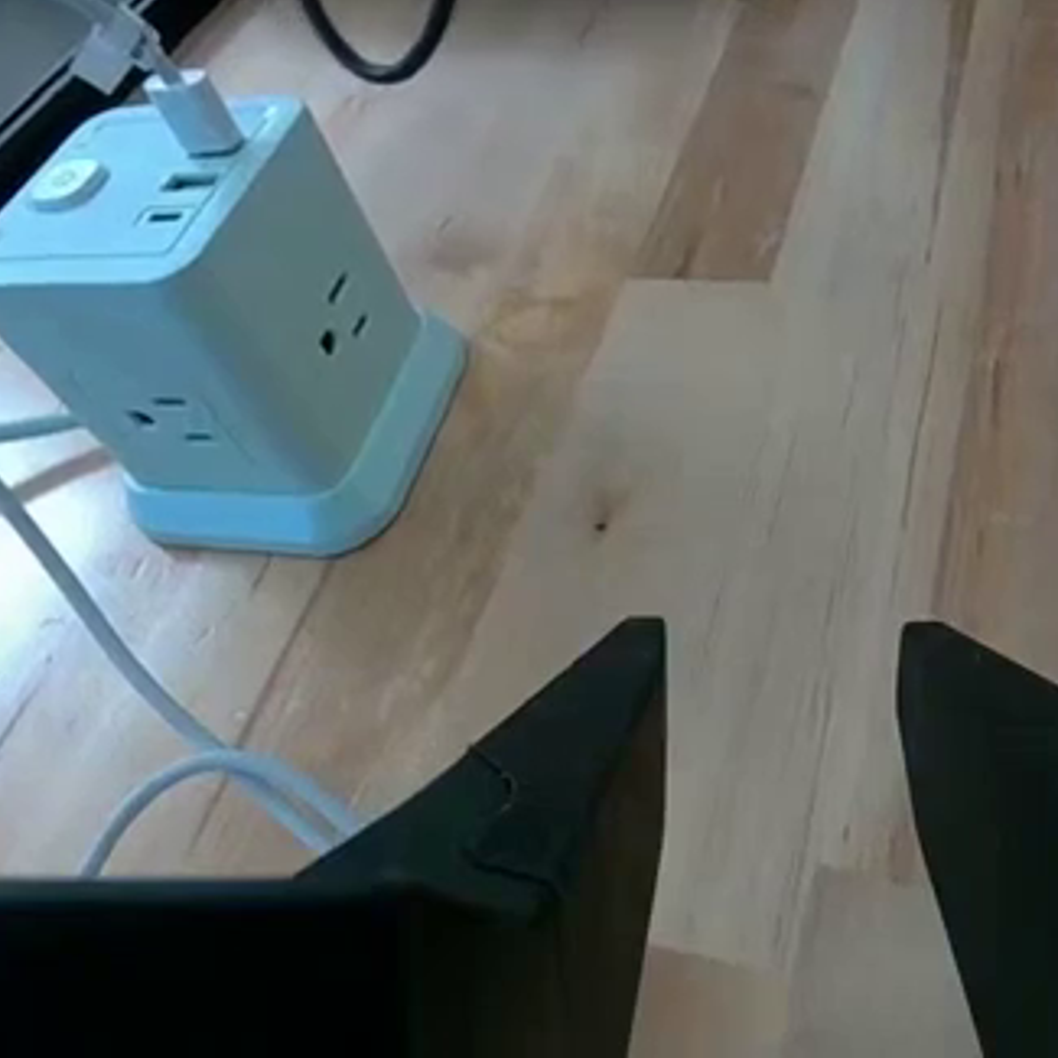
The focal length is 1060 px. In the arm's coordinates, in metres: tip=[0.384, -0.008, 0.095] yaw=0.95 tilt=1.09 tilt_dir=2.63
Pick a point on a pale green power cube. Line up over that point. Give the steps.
Pale green power cube: pixel (213, 330)
Going straight down, the gripper lands at: (867, 975)
Error right in the image ≈ -0.120 m
Error up in the image ≈ 0.115 m
Image right, in the arm's axes = (cos(yaw), sin(yaw)) = (cos(0.95), sin(0.95)) = (0.582, 0.813)
Image up, in the arm's axes = (-sin(yaw), cos(yaw)) = (-0.813, 0.582)
Move = error right · image right + error up · image up = -0.120 · (0.582, 0.813) + 0.115 · (-0.813, 0.582) = (-0.163, -0.031) m
Goal = tip + move = (0.384, -0.008) + (-0.163, -0.031) = (0.221, -0.039) m
Distance to move = √((-0.163)² + (-0.031)²) = 0.166 m
Lined up to begin with (within 0.02 m)? 0.166 ≥ 0.02, so no
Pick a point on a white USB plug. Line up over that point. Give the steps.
White USB plug: pixel (190, 109)
Going straight down, the gripper lands at: (867, 975)
Error right in the image ≈ -0.122 m
Error up in the image ≈ 0.153 m
Image right, in the arm's axes = (cos(yaw), sin(yaw)) = (cos(0.95), sin(0.95)) = (0.582, 0.813)
Image up, in the arm's axes = (-sin(yaw), cos(yaw)) = (-0.813, 0.582)
Move = error right · image right + error up · image up = -0.122 · (0.582, 0.813) + 0.153 · (-0.813, 0.582) = (-0.195, -0.010) m
Goal = tip + move = (0.384, -0.008) + (-0.195, -0.010) = (0.189, -0.018) m
Distance to move = √((-0.195)² + (-0.010)²) = 0.195 m
Lined up to begin with (within 0.02 m)? 0.195 ≥ 0.02, so no
